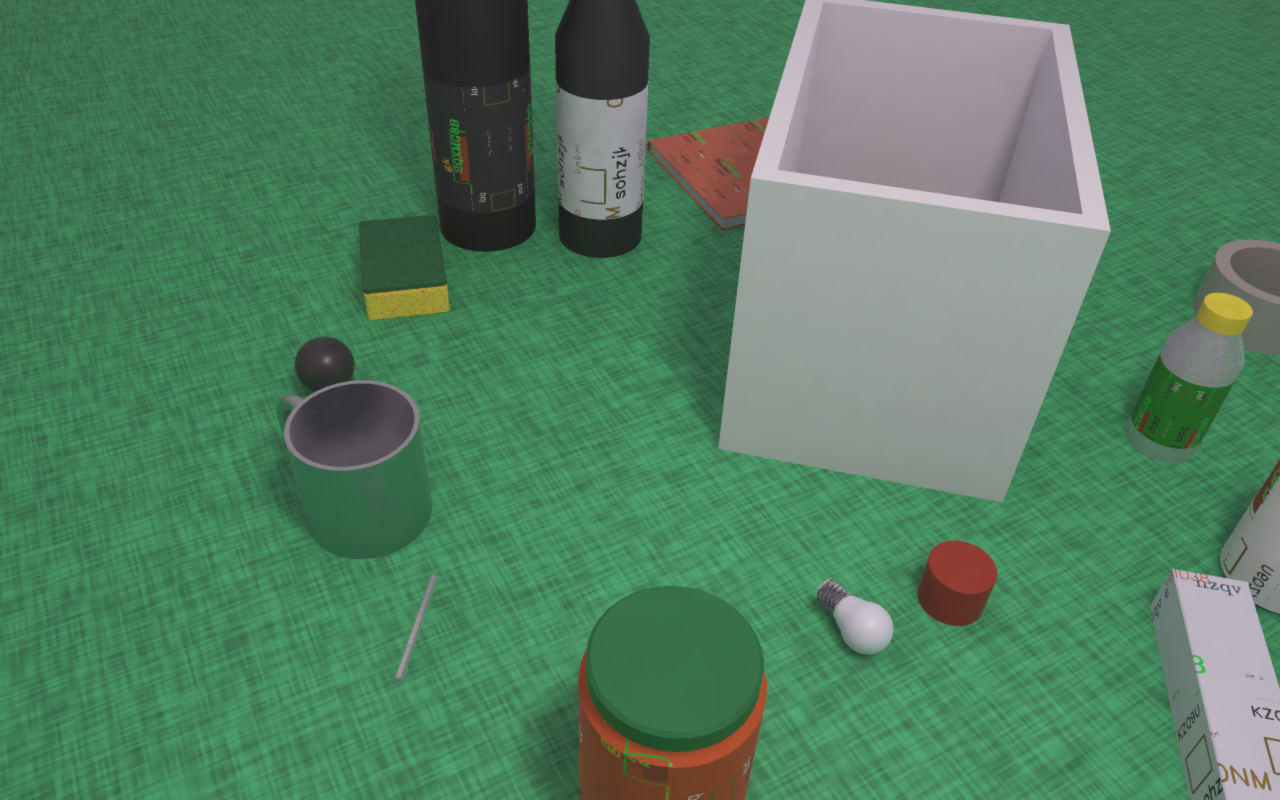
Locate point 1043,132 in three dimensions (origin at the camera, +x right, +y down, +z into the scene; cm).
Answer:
(28.8, -19.1, 73.6)

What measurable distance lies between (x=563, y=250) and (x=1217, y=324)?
0.519 metres

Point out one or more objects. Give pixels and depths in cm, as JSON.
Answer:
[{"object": "jar", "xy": [669, 699], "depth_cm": 44.7}, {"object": "cylinder", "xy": [956, 583], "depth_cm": 61.6}]

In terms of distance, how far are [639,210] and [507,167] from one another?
0.401 ft

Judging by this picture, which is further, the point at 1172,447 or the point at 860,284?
the point at 1172,447

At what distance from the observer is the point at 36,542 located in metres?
0.657

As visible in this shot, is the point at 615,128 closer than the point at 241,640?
No

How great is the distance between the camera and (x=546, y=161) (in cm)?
104.3

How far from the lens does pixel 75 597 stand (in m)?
0.627

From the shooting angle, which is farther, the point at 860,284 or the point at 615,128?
the point at 615,128

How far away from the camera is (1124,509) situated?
0.712m

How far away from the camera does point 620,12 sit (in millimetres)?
788

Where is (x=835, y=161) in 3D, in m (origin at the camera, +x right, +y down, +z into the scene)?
(0.168, -0.205, 0.887)

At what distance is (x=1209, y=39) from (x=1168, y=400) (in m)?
0.865

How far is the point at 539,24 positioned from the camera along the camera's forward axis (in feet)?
4.270

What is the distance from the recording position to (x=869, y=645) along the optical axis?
0.598 meters

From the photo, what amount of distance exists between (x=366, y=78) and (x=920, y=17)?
65.1cm

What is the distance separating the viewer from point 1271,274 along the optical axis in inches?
35.15
